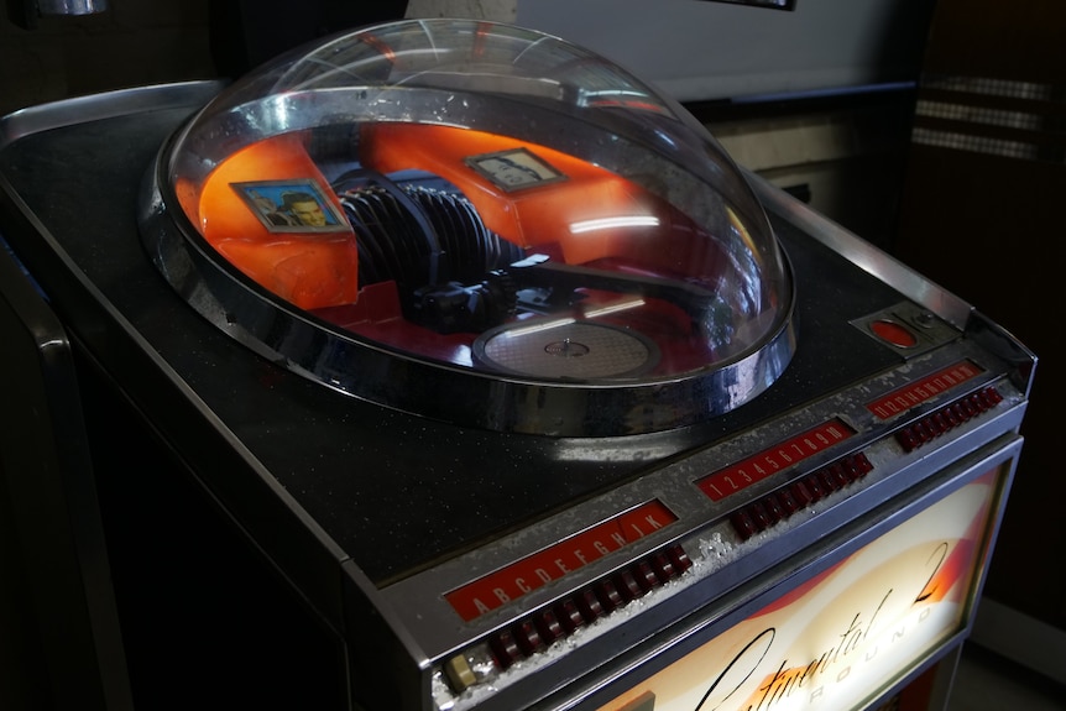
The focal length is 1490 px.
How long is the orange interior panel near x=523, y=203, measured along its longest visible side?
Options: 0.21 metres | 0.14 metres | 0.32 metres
0.32 metres
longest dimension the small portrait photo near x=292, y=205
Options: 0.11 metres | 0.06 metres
0.11 metres
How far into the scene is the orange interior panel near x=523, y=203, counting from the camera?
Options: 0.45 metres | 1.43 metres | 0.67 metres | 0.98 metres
1.43 metres
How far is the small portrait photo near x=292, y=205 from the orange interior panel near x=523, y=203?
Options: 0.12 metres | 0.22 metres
0.22 metres
